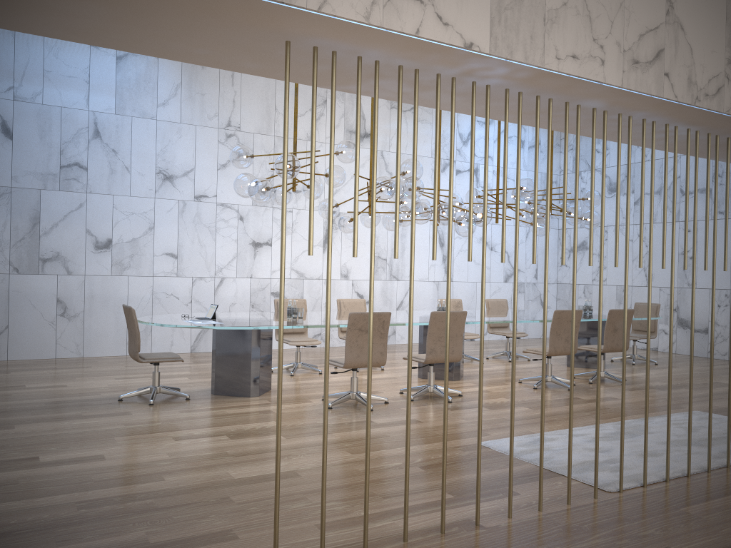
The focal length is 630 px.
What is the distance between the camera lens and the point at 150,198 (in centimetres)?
1007

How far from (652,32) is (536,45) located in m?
0.98

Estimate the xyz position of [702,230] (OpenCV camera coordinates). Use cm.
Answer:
(616, -79, 1158)

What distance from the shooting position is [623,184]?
13.1m

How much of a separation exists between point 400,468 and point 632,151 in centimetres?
1060

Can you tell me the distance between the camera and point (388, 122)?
12262 millimetres

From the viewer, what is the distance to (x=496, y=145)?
1362 centimetres

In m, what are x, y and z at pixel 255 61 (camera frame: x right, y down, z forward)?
(-0.58, -1.13, 3.37)

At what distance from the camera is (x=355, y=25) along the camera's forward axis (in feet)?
9.32

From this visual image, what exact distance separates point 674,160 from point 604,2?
133 centimetres

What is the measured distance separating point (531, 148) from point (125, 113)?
8589 mm

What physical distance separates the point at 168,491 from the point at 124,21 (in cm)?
272

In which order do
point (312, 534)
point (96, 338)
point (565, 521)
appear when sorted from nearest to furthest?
point (312, 534) < point (565, 521) < point (96, 338)

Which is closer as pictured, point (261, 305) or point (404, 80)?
point (404, 80)

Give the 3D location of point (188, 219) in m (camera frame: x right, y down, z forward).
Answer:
(-2.89, -0.89, 10.37)

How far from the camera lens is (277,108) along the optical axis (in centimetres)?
1112

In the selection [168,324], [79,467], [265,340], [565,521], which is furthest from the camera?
[265,340]

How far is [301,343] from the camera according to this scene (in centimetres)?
850

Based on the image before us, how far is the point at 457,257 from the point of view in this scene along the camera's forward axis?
13.1 metres

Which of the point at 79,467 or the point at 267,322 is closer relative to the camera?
the point at 79,467

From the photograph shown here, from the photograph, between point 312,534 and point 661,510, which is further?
point 661,510

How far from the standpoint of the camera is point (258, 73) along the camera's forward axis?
3.56 m

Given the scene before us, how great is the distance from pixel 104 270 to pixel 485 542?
807cm
